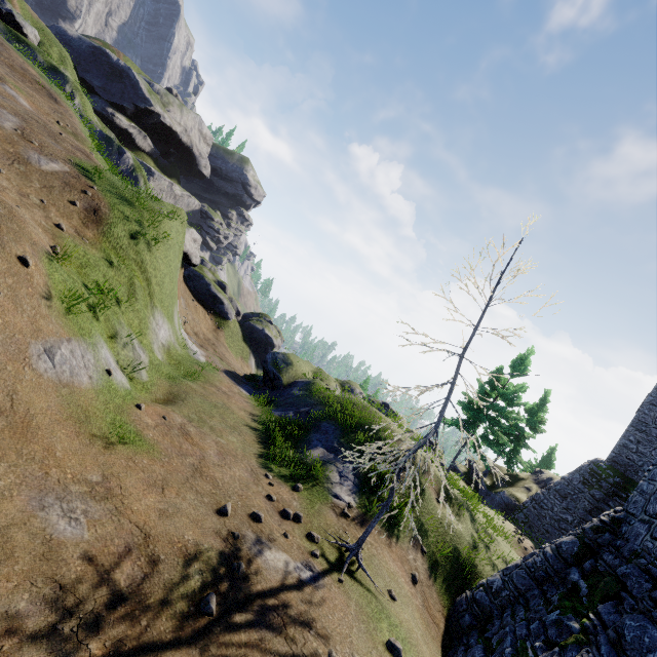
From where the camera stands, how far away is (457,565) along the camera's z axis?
452 inches

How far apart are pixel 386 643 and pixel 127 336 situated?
11122 mm

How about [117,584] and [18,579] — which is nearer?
[18,579]

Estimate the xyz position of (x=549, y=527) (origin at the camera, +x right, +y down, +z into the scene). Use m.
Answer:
(15.68, 14.08, 23.28)

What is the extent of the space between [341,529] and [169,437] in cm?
526

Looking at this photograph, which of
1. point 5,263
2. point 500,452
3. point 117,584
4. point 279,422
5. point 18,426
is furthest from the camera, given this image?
point 500,452

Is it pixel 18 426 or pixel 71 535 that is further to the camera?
pixel 18 426

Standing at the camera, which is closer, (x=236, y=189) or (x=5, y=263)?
(x=5, y=263)

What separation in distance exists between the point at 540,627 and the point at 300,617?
18.4ft

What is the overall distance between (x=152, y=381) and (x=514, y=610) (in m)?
12.9

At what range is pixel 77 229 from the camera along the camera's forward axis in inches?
474

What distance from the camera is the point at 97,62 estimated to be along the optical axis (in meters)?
47.2

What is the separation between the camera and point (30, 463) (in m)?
5.14

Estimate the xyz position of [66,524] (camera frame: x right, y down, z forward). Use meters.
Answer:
(-3.74, 2.79, 4.68)

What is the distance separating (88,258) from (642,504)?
17.6 m

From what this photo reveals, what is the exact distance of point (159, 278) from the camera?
1588cm

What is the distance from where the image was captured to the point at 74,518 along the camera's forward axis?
15.9 ft

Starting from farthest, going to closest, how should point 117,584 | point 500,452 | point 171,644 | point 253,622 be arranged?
1. point 500,452
2. point 253,622
3. point 117,584
4. point 171,644

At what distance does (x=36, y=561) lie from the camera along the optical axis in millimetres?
4000

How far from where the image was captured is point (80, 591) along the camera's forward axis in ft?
13.1

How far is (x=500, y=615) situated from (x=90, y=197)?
2002cm

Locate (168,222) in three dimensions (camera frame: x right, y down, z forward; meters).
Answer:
(-8.94, -5.95, 18.39)

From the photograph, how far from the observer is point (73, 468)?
18.6 ft
